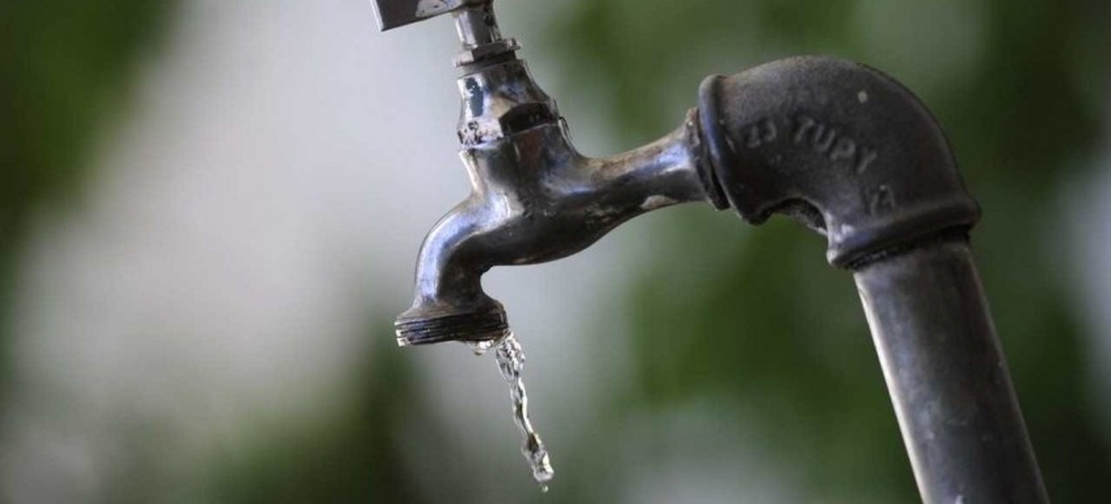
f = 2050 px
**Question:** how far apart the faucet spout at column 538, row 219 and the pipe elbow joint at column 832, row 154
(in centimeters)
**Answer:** approx 6.3 centimeters

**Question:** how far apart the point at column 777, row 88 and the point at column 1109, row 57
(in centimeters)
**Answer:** approx 25.8 centimeters

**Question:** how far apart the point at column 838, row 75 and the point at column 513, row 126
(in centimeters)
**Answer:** approx 6.6 centimeters

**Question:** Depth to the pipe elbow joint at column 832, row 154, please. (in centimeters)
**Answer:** Maybe 39.3 centimeters.

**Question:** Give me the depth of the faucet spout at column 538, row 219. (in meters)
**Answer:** Approximately 0.418 meters.

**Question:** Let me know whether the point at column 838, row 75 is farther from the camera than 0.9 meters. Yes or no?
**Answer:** no

